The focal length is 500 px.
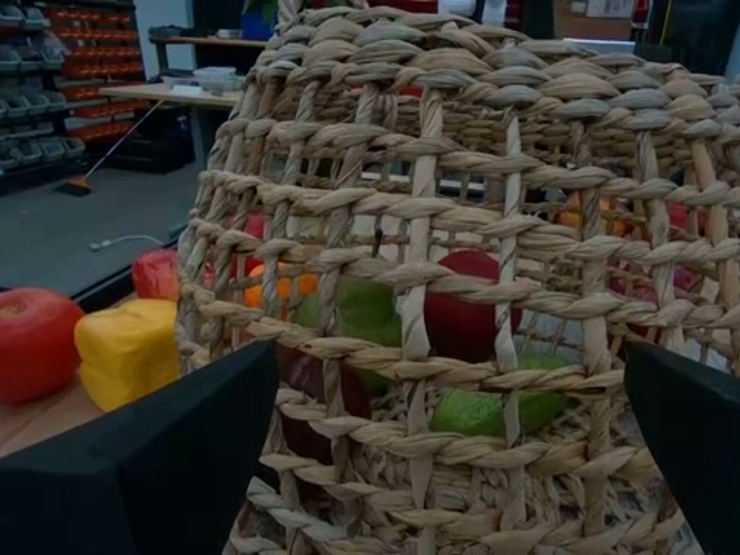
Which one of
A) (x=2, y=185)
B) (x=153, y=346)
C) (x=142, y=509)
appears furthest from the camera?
(x=2, y=185)

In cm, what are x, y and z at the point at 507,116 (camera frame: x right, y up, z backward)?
(3.8, 4.4, -13.3)

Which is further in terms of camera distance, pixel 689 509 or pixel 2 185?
pixel 2 185

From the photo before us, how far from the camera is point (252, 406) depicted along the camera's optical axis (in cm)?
9.3

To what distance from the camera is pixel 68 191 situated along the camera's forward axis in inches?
151.82

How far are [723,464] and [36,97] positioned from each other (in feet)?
15.758

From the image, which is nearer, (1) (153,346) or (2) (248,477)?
(2) (248,477)

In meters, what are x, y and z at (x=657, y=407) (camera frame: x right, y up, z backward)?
(0.056, -0.025, -0.091)

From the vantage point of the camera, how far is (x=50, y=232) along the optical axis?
3142 mm

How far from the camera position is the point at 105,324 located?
12.92 inches

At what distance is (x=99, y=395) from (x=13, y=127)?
4.398 m

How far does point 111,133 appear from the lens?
159.42 inches

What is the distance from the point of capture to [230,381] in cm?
8.5

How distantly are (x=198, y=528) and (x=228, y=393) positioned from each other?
0.066ft

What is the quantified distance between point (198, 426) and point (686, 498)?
84mm

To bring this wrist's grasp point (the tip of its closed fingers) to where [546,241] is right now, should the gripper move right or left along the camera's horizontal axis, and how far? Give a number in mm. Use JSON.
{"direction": "right", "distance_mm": 22}

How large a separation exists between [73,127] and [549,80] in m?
4.586

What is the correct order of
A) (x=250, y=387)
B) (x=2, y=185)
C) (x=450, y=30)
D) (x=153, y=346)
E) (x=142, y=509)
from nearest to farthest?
(x=142, y=509) < (x=250, y=387) < (x=450, y=30) < (x=153, y=346) < (x=2, y=185)

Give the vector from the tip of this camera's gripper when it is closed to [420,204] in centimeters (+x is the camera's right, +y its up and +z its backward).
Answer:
(-0.8, 3.9, -1.8)

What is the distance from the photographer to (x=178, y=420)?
0.071 metres

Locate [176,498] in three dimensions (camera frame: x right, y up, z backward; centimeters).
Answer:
(-2.6, -3.0, -7.0)

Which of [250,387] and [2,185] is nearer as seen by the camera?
[250,387]

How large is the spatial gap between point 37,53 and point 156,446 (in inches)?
190.43

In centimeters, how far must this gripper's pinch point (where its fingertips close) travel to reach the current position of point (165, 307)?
28.7

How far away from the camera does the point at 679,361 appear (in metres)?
0.089

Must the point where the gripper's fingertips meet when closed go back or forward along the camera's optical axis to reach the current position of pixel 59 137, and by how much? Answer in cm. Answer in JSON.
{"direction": "forward", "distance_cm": 388.9}

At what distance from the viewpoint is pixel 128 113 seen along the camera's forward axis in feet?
13.501
